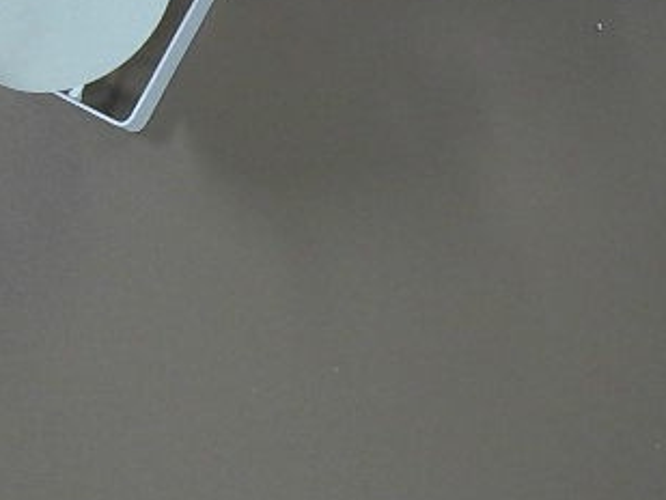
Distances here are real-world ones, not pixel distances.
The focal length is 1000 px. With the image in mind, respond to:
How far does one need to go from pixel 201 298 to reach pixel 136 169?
5.8 cm

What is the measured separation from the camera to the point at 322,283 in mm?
393

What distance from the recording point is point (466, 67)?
389mm

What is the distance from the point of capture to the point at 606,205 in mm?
378

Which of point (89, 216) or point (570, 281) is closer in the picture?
point (570, 281)

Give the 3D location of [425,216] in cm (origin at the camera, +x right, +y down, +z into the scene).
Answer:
(3.6, -1.3, 38.8)

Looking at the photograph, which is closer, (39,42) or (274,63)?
(39,42)

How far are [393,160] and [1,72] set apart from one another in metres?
0.15

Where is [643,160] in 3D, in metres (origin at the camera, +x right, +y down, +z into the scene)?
(0.120, -0.035, 0.377)

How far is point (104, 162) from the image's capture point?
40.8 centimetres

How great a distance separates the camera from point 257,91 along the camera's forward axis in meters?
0.40

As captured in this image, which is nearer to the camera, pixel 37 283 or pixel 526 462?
pixel 526 462

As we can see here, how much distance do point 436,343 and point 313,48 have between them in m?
0.13

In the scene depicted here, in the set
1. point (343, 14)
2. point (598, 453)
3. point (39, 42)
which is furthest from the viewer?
point (343, 14)

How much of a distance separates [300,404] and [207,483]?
0.05 m

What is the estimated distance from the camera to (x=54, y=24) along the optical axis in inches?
11.63

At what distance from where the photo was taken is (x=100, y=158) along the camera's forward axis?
0.41 metres

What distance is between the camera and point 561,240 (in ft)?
1.25

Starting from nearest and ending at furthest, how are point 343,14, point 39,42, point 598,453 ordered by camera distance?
point 39,42 < point 598,453 < point 343,14

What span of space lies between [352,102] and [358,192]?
36mm

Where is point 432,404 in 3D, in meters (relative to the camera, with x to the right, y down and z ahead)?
(0.038, 0.059, 0.384)

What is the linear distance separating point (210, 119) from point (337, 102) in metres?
0.05

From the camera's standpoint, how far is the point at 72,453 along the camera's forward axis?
1.323 feet
